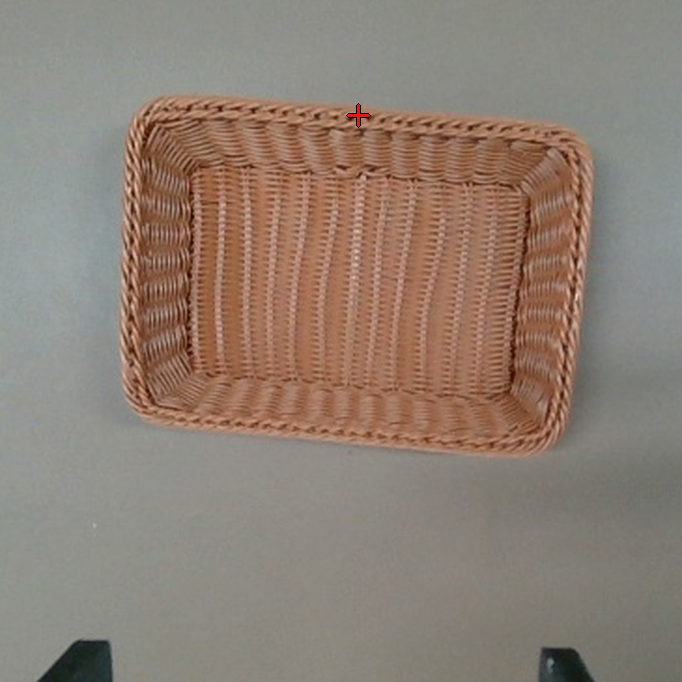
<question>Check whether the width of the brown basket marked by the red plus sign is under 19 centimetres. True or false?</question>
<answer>False</answer>
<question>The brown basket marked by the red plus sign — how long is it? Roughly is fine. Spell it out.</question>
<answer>Thirty-five centimetres</answer>
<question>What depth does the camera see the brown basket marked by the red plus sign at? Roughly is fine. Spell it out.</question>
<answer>Fifty-three centimetres</answer>
